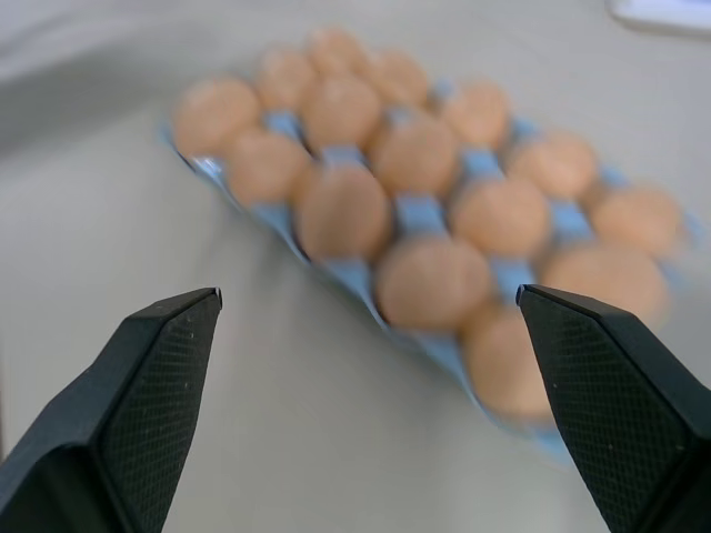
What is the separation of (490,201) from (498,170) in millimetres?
26

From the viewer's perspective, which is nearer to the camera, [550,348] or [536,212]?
[550,348]

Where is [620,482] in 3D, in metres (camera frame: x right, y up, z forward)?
(0.041, -0.033, 0.065)

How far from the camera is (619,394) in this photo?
0.066 meters

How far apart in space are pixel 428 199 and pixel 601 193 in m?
0.074

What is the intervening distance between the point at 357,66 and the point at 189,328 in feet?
0.660

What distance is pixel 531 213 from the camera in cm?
17.2

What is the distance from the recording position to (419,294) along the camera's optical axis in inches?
6.00

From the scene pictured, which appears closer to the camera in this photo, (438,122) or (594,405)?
(594,405)

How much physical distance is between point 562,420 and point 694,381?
0.090 feet

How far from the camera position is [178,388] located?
75 mm

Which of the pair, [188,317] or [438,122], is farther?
[438,122]

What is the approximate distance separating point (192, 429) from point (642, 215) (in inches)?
7.02

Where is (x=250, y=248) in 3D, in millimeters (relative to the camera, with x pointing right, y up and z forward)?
(-45, 8, 198)

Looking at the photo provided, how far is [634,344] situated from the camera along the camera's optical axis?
0.219ft

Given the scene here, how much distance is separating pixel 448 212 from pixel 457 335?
5.8 centimetres

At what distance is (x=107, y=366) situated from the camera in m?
0.063

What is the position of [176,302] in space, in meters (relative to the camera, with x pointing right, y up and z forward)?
(-0.034, -0.007, 0.085)

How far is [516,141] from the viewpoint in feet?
0.693

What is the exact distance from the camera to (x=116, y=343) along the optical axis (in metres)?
0.068

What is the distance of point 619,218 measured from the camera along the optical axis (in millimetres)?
174
